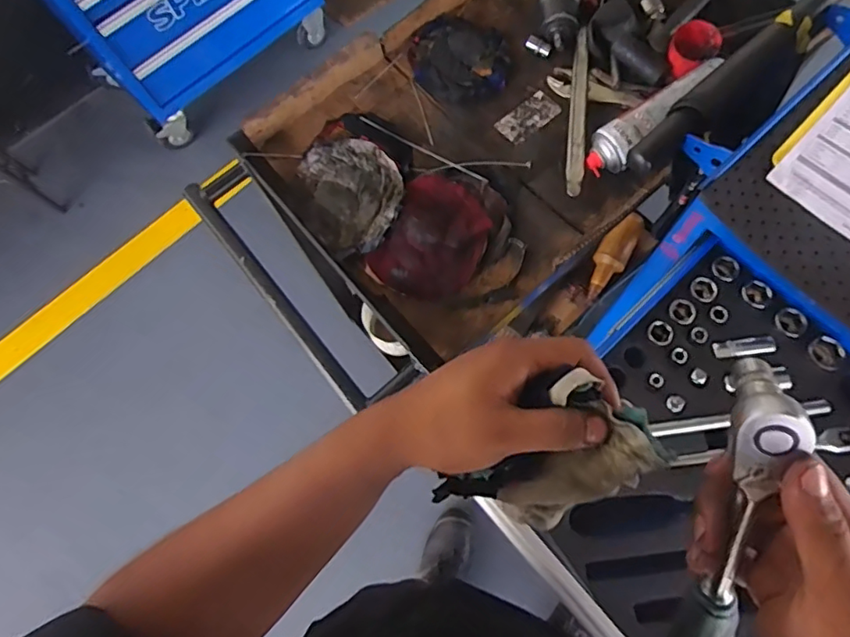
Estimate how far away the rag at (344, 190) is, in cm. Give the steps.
Edges: (346, 136), (346, 257)
Actual span ≈ 16.9 cm
Apparent span = 257 − 136 = 121 px
Focal length ≈ 540 px
Depth = focal length × actual span / apparent span = 540 × 16.9 / 121 = 75.4 cm
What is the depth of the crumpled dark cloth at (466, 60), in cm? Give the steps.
Edges: (408, 59), (511, 59)
Actual span ≈ 16.2 cm
Apparent span = 511 − 408 = 103 px
Depth = focal length × actual span / apparent span = 540 × 16.2 / 103 = 84.9 cm
